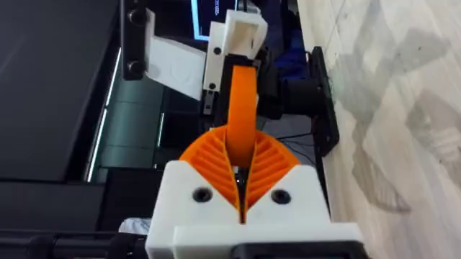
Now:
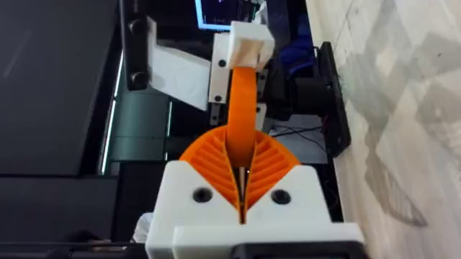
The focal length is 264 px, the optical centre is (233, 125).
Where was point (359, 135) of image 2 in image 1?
[347, 132]
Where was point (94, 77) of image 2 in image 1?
[86, 83]
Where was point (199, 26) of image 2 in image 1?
[195, 38]
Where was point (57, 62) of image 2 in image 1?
[49, 67]
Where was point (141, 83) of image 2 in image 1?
[137, 72]
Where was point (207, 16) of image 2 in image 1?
[203, 28]
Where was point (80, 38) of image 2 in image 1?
[74, 44]
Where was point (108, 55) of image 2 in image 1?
[102, 63]
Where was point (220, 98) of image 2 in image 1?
[214, 86]
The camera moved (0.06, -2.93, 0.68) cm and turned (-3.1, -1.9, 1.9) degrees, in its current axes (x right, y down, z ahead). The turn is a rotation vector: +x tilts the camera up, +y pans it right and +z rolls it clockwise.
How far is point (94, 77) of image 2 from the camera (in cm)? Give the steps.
In image 1: (86, 83)
Lens distortion: small
With the camera's turn undone = (86, 83) rotated by (3.1, 1.9, -1.9) degrees = (94, 74)
Shift in y = 74 - 77 = -3 px, too small to triangulate
Depth ≈ 261.9 cm
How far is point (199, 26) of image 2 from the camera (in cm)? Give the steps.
In image 1: (195, 38)
Lens distortion: small
With the camera's turn undone = (195, 38) rotated by (3.1, 1.9, -1.9) degrees = (200, 23)
Shift in y = 23 - 26 = -3 px, too small to triangulate
Depth ≈ 216.9 cm
